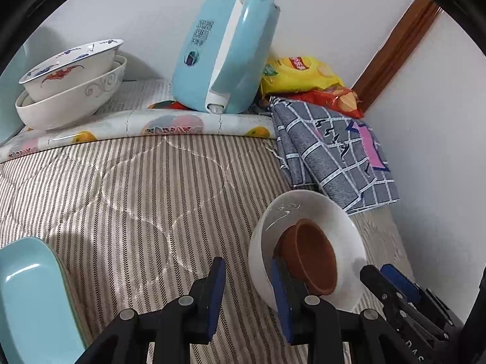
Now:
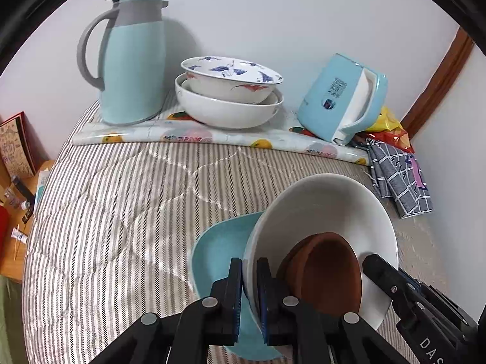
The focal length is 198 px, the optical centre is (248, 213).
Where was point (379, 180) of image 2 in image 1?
[288, 158]
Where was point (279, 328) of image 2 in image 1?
on the gripper
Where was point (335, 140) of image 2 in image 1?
[209, 107]
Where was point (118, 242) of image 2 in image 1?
out of view
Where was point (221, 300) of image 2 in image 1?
on the gripper
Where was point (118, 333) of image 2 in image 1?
out of view
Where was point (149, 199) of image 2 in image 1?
out of view
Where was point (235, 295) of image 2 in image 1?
on the gripper
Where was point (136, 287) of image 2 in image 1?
out of view
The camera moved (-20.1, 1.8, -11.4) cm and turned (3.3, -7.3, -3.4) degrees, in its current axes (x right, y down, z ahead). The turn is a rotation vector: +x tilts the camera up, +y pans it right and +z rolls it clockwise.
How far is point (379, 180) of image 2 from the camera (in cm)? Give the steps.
Match in image 1: (288, 158)
Lens distortion: too large to triangulate
Estimated depth ~ 36.4 cm
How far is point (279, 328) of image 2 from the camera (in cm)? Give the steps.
Match in image 1: it moves with the camera, so can't triangulate
Estimated depth ~ 6.6 cm
